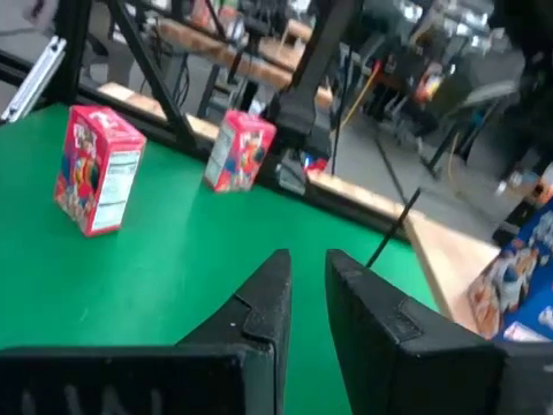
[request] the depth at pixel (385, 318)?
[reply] 0.066 meters
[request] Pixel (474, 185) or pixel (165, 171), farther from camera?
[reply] pixel (474, 185)
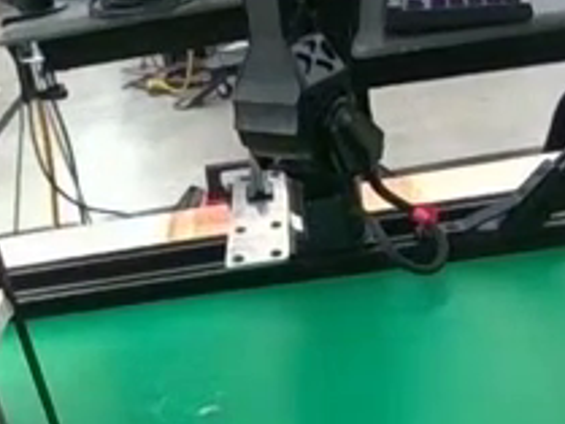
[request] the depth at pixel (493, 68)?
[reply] 1.050 meters
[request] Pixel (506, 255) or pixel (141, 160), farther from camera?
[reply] pixel (141, 160)
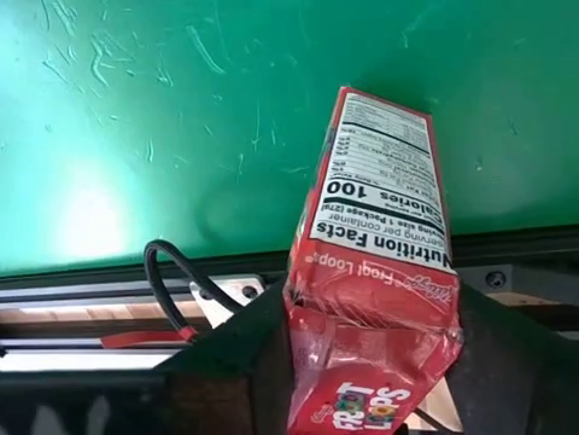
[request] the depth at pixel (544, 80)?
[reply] 0.149 meters
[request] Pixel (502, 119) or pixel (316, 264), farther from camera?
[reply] pixel (502, 119)
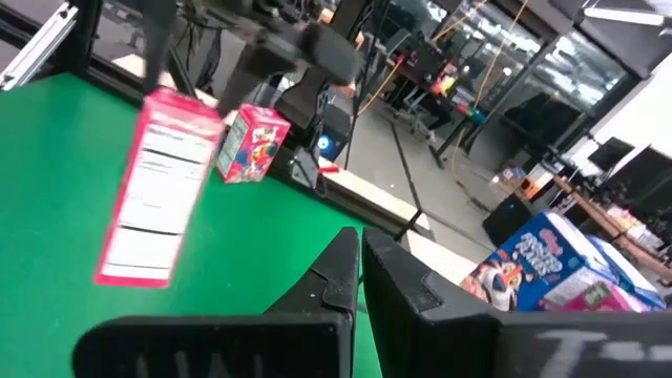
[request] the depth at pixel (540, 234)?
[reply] 0.317 meters
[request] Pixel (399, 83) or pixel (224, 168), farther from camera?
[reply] pixel (399, 83)
